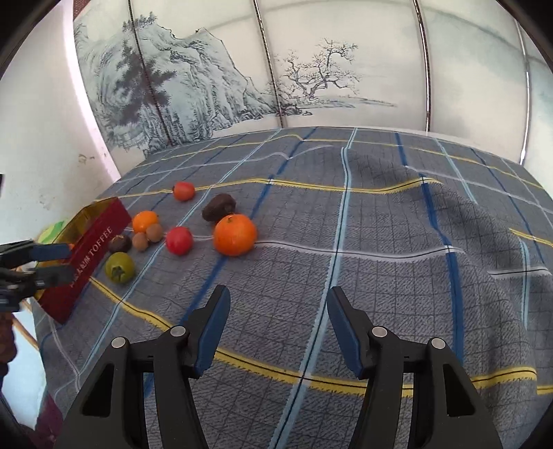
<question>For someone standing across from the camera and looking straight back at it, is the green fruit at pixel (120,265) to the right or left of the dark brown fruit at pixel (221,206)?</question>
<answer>right</answer>
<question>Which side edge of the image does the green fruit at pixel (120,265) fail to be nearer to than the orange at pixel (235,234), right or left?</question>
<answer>right</answer>
